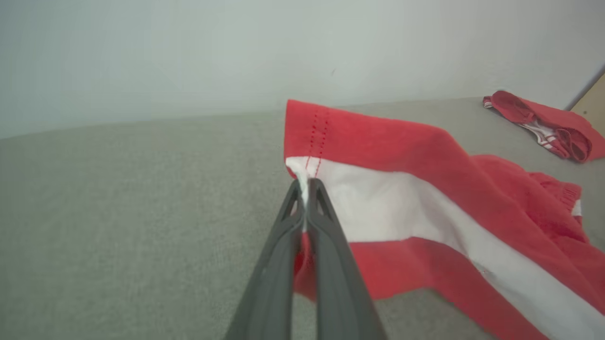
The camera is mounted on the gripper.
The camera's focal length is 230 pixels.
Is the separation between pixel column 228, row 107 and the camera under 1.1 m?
Yes.
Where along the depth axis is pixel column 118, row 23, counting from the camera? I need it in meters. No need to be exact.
Approx. 0.32 m.
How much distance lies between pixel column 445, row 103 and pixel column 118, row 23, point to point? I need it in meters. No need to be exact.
Approx. 0.58 m.
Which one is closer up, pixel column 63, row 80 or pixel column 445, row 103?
Pixel column 63, row 80.
